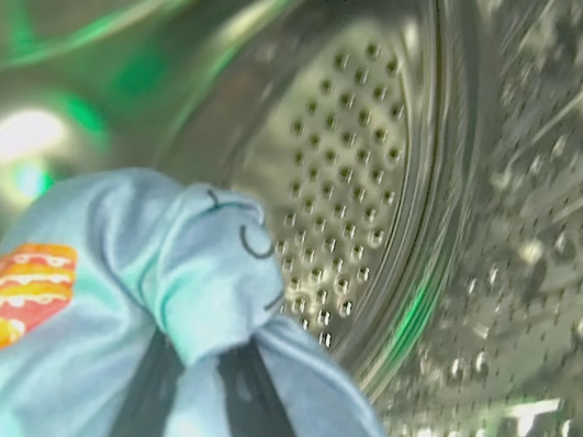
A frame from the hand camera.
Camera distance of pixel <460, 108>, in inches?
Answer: 14.0
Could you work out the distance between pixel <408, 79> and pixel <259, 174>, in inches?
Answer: 4.3
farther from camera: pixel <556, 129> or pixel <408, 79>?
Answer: pixel <408, 79>
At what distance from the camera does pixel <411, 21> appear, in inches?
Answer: 13.2
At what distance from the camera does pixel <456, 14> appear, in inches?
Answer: 13.0
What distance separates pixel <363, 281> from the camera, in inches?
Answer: 14.9
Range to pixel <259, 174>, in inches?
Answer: 13.4
